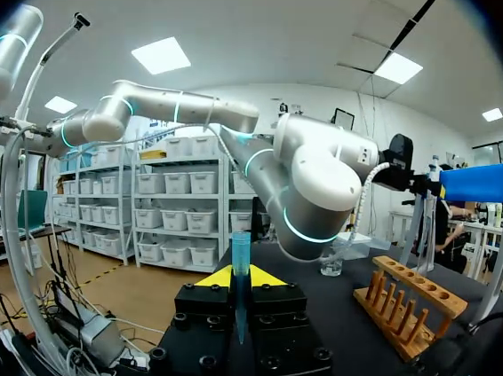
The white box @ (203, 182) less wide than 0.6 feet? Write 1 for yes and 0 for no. 0
